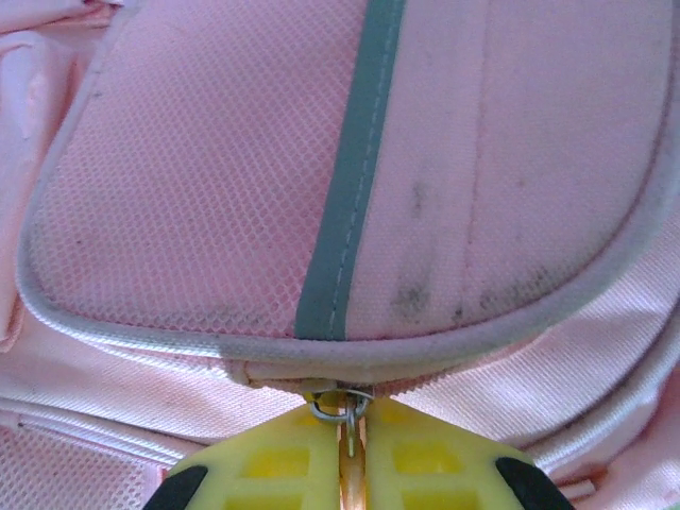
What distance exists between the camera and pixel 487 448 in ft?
0.218

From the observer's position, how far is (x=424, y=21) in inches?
3.67

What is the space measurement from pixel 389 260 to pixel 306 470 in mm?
39

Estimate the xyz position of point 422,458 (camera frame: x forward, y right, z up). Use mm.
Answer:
(69, 13, -34)

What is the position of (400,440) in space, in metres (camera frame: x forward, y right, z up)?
(0.071, 0.010, -0.032)

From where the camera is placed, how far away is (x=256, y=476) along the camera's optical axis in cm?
6.5

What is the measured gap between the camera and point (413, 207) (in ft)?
0.268

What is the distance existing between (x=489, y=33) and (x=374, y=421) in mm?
87

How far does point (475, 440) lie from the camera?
6.9cm

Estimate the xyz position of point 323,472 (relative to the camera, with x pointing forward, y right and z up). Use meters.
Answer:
(0.062, -0.003, -0.033)

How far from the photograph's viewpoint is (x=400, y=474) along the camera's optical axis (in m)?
0.061

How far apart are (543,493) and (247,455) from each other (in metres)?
0.045

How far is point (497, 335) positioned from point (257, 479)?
0.045 metres

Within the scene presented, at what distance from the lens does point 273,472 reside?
6.6cm

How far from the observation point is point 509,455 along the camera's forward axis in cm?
6.5

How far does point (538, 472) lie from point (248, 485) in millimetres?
43

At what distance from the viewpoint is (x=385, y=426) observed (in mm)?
75
